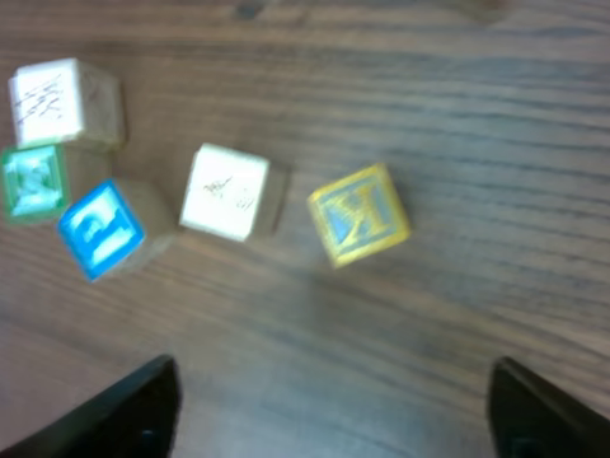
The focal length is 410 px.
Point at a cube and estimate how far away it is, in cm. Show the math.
Position in the image: (356, 209)
Opposite edges: (343, 178), (373, 253)
Size in pixels = √((373 − 343)² + (253 − 178)²) = 81 px
True size ≈ 2.9 cm
Depth = focal length × true size ÷ size in pixels = 410 × 2.9 ÷ 81 = 14.7 cm
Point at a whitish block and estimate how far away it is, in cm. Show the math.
Position in the image: (65, 94)
Opposite edges: (67, 59), (67, 141)
Size in pixels = 141 − 59 = 82 px
True size ≈ 3.4 cm
Depth = focal length × true size ÷ size in pixels = 410 × 3.4 ÷ 82 = 17.0 cm
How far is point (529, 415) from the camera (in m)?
0.076
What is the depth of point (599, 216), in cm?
16.7
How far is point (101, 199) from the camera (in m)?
0.168
